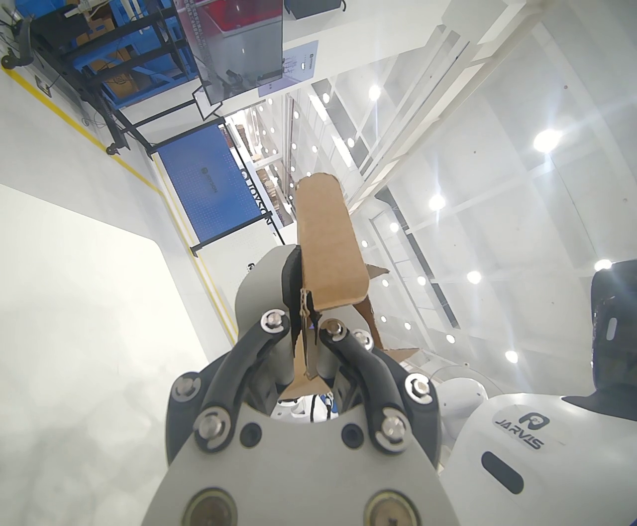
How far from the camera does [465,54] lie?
2571mm

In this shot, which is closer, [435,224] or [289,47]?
[289,47]

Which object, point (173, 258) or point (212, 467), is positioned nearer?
point (212, 467)

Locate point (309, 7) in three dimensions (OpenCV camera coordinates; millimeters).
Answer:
(47, -2567, 2177)

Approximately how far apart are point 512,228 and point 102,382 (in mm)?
4838

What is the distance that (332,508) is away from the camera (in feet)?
0.150

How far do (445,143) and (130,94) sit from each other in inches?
175.25

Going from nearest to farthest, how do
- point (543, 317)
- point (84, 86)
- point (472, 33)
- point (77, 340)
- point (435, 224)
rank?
point (77, 340)
point (84, 86)
point (472, 33)
point (543, 317)
point (435, 224)

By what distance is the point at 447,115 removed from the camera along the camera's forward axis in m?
3.543

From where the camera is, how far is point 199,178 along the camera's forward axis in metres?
3.194

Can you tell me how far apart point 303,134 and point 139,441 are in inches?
255.02

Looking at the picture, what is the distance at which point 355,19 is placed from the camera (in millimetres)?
2448

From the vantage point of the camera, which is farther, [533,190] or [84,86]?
[533,190]

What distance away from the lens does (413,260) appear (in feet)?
18.746

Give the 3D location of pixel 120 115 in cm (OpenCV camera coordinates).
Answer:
(-197.5, -162.8, 240.2)

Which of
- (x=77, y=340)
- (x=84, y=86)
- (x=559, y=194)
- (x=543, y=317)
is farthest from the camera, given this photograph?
(x=543, y=317)

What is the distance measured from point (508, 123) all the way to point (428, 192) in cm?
166.7

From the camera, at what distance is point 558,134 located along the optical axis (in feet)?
8.484

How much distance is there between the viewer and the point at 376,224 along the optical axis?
20.537 feet

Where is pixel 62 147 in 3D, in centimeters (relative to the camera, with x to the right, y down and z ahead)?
(-154.2, -76.3, 139.2)

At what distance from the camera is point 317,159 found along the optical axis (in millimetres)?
6010

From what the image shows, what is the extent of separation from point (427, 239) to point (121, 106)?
17.962 feet

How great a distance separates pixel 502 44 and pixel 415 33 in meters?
1.051
